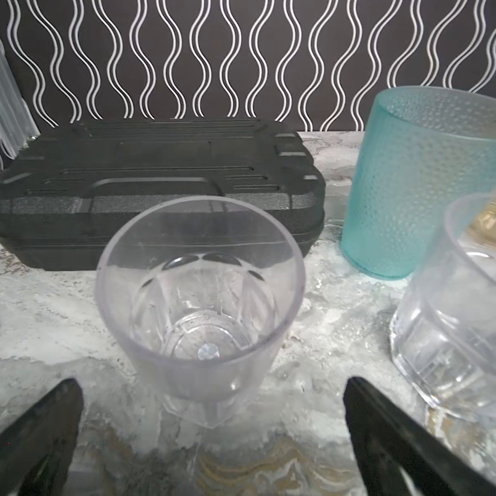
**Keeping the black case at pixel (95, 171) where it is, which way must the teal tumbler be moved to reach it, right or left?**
left

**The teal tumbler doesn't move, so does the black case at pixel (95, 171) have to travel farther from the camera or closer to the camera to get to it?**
closer

